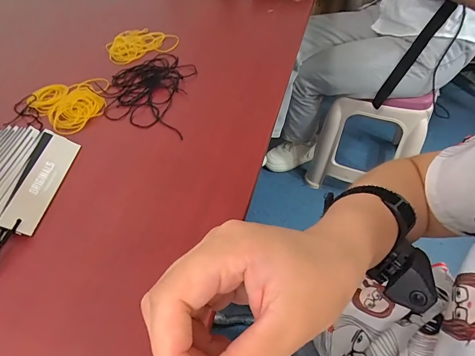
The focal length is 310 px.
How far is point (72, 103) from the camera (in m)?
0.44
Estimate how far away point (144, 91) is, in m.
0.46
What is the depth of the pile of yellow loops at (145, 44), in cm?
54.7
